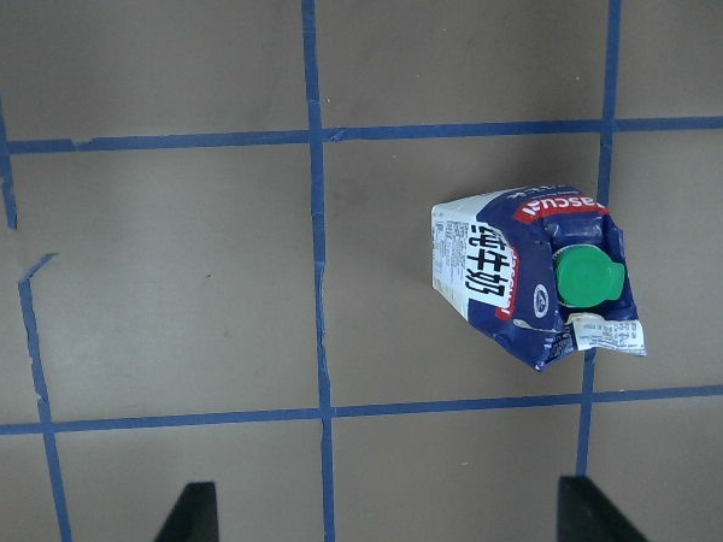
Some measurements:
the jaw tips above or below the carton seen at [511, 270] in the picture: Below.
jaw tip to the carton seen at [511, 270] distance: 0.202 meters.
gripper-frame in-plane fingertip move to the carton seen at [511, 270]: Right: 0.087 meters, then up: 0.050 meters.
